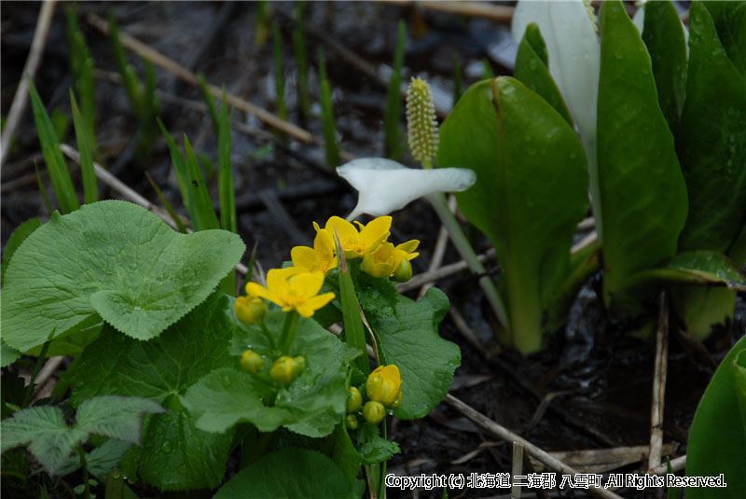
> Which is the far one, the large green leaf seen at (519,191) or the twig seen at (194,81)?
the twig
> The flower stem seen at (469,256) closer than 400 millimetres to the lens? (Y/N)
N
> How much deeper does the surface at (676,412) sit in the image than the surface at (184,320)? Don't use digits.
one hundred forty-five millimetres
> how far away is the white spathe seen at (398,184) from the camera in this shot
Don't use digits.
eight hundred seventeen millimetres
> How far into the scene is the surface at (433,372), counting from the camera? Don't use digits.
seven hundred seventy-four millimetres
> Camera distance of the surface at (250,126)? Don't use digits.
one thousand two hundred fifty-eight millimetres
